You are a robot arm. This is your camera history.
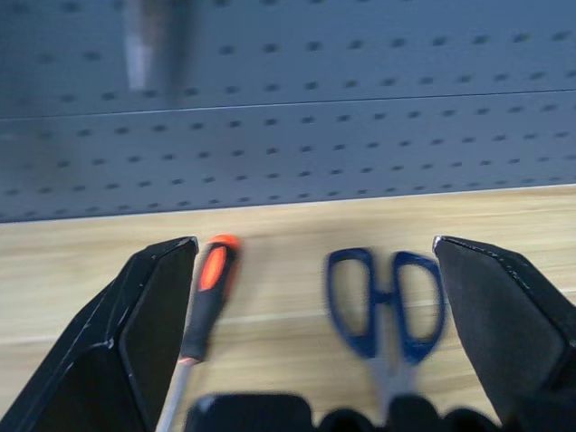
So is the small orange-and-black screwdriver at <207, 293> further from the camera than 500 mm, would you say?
No.
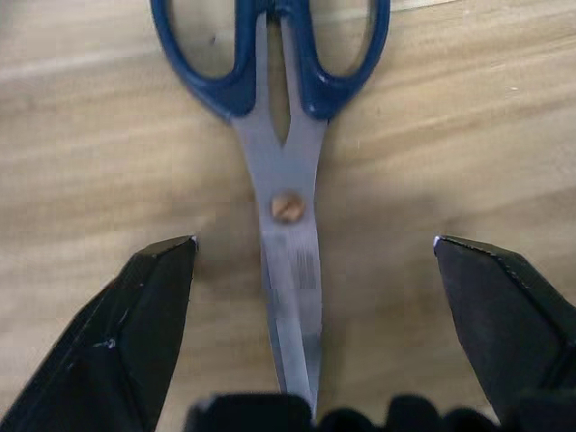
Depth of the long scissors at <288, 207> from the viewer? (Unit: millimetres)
105 mm.
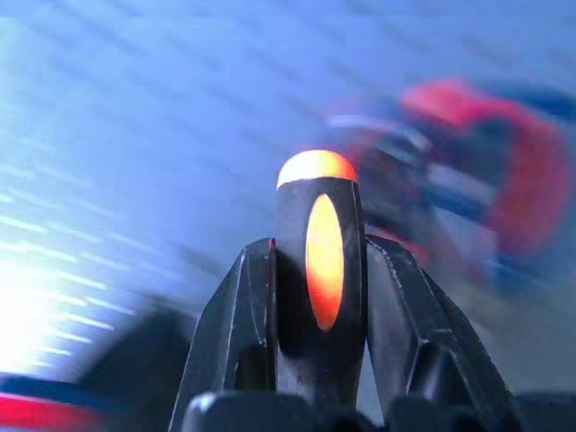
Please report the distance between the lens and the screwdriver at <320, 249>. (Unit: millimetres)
82 mm.
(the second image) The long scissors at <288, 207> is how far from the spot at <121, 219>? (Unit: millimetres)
52 mm.
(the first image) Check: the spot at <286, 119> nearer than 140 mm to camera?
No.
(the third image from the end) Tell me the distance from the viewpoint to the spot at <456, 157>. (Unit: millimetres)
267 mm.
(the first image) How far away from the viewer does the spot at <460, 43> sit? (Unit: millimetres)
204 mm.
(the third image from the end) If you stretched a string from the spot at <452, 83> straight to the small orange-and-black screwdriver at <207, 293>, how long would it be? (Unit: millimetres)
204 mm.
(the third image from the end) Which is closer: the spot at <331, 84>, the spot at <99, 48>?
The spot at <99, 48>.
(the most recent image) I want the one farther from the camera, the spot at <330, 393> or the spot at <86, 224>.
The spot at <86, 224>.
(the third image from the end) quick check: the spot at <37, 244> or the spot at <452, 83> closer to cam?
The spot at <452, 83>.
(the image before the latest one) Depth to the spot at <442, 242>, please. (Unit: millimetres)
107 mm.
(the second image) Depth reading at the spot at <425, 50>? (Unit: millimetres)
121 mm.
